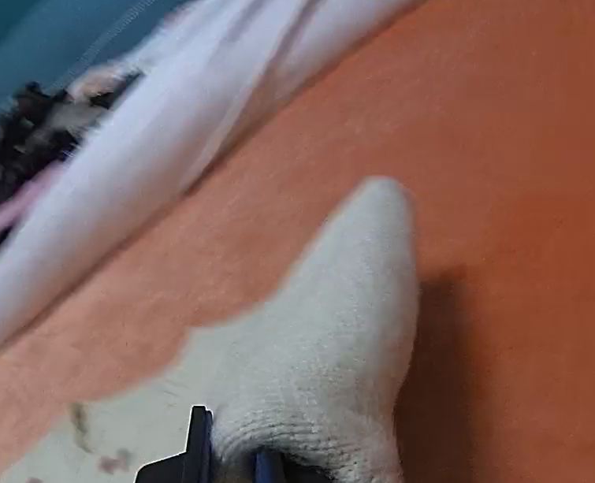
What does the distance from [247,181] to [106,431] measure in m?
0.339

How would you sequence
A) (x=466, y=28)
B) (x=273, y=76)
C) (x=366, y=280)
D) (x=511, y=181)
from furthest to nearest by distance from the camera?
(x=273, y=76) → (x=466, y=28) → (x=511, y=181) → (x=366, y=280)

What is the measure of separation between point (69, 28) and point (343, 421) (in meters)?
1.664

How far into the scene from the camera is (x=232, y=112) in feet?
2.327

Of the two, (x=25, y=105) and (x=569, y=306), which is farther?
(x=25, y=105)

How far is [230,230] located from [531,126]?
30.7cm

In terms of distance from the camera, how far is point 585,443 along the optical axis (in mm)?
144

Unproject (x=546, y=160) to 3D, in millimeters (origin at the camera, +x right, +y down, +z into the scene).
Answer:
(155, -54, 274)

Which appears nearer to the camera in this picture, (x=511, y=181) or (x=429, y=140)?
(x=511, y=181)

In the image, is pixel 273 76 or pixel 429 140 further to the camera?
pixel 273 76

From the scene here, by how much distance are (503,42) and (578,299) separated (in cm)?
34.3

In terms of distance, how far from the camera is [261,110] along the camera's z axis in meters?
0.719

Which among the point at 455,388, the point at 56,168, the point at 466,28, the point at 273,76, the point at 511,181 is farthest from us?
the point at 56,168

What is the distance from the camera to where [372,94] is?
0.536 m

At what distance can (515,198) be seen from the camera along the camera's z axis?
268 mm

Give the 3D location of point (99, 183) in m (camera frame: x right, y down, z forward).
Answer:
(-0.298, -0.094, 0.702)

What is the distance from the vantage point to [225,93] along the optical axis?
2.311ft

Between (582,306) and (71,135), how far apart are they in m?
1.017

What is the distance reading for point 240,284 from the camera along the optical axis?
1.297 feet

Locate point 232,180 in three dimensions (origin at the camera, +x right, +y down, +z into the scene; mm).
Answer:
(-82, -79, 616)

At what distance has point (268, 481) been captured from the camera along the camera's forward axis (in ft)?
0.288

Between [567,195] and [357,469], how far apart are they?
208 millimetres

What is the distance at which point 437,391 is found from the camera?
20.5cm
